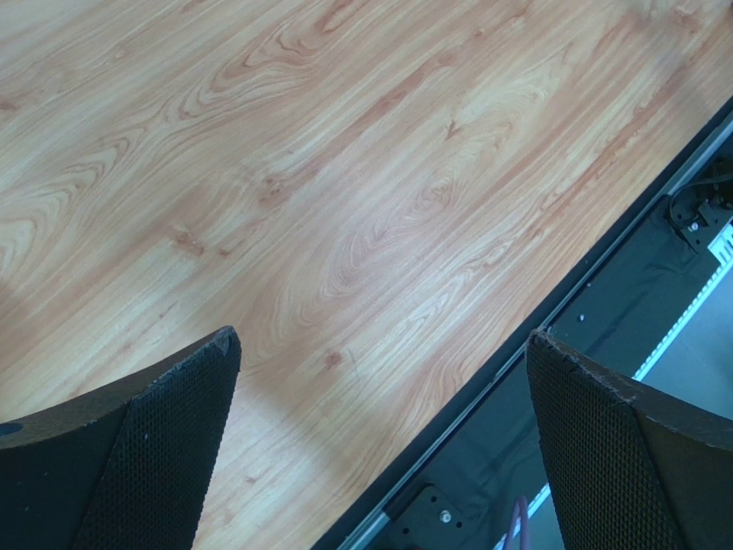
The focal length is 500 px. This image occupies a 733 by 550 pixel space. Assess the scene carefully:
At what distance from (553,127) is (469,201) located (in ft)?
0.45

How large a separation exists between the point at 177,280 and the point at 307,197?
13.9 centimetres

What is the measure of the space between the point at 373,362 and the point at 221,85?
29.4 centimetres

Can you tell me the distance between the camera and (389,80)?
19.60 inches

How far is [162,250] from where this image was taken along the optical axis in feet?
1.44

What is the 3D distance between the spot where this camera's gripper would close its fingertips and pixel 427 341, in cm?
35.8

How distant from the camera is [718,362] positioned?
0.59 metres

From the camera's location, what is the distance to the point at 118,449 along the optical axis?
3.29 inches

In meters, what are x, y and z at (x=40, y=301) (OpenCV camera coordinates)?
(-0.268, 0.022, 0.415)

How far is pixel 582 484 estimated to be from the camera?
10.4 cm

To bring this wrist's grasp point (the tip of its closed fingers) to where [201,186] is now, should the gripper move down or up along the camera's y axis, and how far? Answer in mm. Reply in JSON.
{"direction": "up", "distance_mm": 100}

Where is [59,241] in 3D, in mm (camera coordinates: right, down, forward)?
(-256, -28, 420)

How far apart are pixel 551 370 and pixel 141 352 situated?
1.290 ft

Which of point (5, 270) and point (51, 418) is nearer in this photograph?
point (51, 418)

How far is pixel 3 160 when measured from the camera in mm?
411

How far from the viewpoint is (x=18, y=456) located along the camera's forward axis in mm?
62

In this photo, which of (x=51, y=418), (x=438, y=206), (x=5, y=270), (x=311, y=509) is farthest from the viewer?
(x=438, y=206)

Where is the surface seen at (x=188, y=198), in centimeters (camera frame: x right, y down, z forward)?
(-15.8, -6.8, 44.6)

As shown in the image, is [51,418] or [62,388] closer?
[51,418]

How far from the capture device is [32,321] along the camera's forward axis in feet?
1.35

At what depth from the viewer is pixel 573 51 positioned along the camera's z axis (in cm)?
55.5

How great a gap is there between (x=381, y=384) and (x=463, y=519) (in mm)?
164

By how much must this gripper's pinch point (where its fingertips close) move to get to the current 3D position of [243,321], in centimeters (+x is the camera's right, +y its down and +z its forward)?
(-11.6, 2.2, 30.6)

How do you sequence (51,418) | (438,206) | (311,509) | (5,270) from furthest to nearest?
1. (438,206)
2. (311,509)
3. (5,270)
4. (51,418)

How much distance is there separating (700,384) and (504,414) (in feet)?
0.88

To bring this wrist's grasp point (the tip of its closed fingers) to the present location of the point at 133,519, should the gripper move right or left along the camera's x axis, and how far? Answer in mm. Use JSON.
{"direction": "left", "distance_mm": 46}
